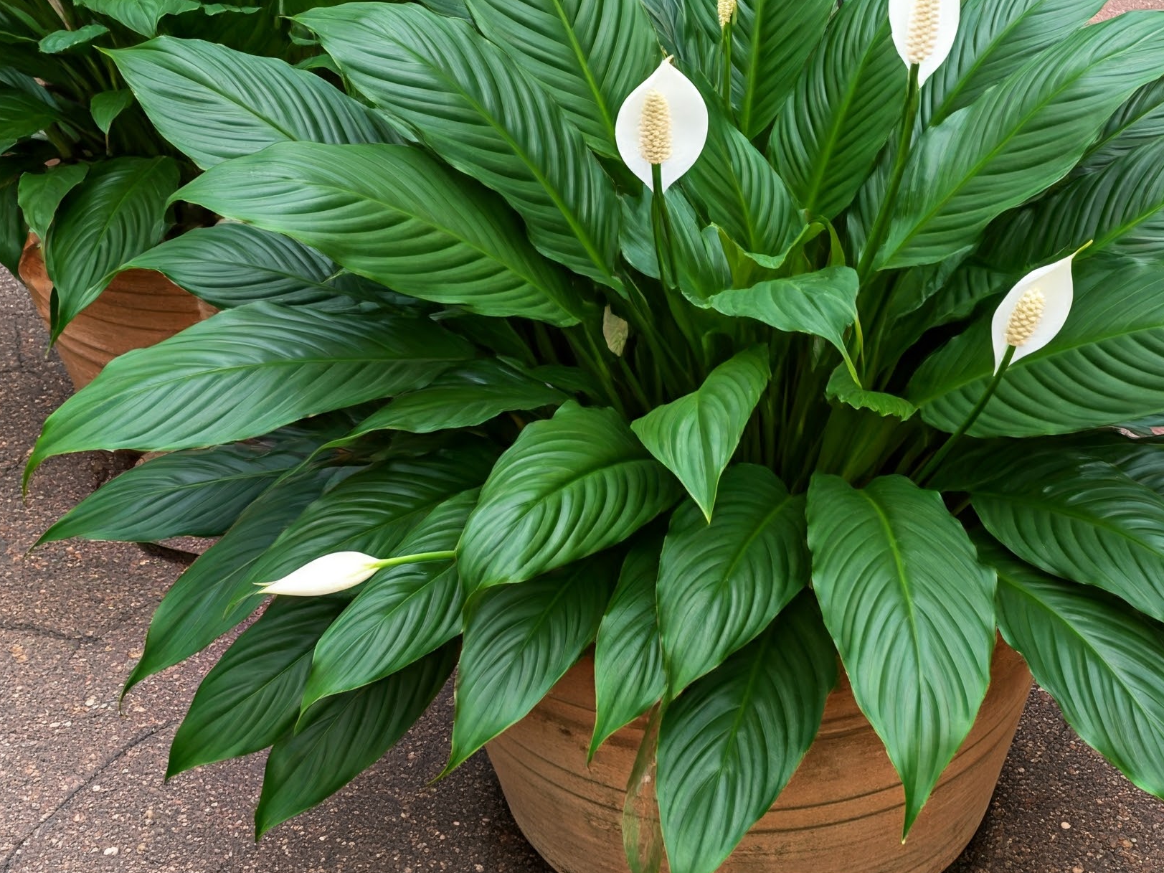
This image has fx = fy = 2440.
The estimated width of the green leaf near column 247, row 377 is 10 cm.
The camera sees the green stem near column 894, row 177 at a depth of 192 cm.
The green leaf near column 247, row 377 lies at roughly 197 cm from the camera.
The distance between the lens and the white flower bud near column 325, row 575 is 165 cm.
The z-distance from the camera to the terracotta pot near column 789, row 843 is 203 cm.
